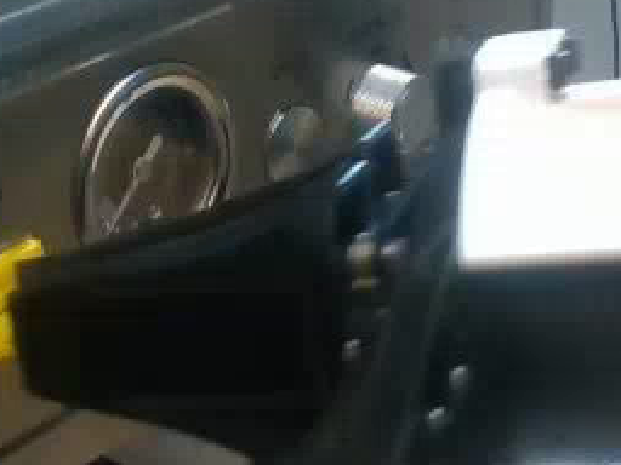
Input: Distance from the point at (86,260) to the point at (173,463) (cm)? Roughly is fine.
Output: about 25 cm
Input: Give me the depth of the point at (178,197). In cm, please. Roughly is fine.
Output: about 31 cm
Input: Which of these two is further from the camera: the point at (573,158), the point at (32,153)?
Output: the point at (32,153)
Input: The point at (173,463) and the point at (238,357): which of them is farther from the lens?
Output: the point at (173,463)
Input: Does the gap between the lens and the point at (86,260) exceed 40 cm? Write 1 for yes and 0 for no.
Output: 0
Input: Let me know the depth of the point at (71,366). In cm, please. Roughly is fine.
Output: about 26 cm
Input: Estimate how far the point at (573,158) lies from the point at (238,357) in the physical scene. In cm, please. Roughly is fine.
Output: about 6 cm
